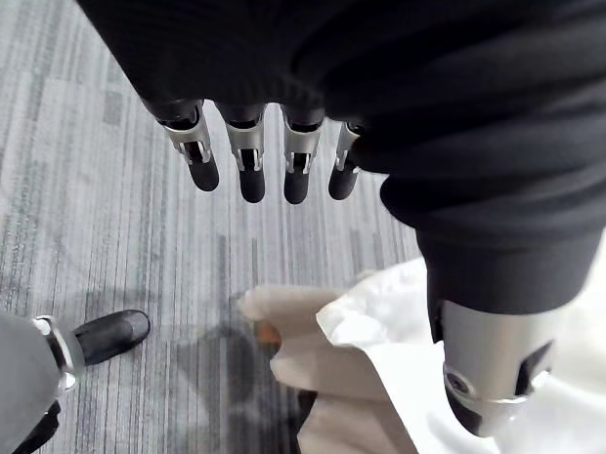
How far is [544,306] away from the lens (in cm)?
6.1

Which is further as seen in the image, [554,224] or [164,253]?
[164,253]

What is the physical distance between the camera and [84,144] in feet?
1.800

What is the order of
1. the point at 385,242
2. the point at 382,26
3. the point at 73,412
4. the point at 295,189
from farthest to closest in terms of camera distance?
the point at 385,242, the point at 73,412, the point at 295,189, the point at 382,26

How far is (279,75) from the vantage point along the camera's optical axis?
0.074 m

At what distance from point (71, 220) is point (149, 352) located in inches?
10.51

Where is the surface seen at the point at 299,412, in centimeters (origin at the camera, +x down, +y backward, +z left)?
(38.1, -59.1, 0.7)

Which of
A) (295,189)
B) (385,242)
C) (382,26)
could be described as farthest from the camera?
(385,242)

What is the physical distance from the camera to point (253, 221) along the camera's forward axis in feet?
2.131

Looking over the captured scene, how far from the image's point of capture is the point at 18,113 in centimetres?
51.7

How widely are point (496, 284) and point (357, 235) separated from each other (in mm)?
698

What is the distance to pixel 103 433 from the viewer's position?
0.471 meters

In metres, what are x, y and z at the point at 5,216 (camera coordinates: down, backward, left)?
(-0.017, -0.486, 0.482)

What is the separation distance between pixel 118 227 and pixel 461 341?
1.982ft

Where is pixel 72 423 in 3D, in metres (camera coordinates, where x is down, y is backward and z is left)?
(0.311, -0.460, 0.364)

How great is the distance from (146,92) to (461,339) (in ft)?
0.377

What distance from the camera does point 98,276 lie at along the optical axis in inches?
20.43

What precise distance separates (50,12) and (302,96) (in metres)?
0.779

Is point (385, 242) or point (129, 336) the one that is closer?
point (129, 336)

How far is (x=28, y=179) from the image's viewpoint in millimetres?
507

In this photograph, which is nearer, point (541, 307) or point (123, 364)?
point (541, 307)

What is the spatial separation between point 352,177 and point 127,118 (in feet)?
1.936

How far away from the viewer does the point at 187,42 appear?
0.228 ft
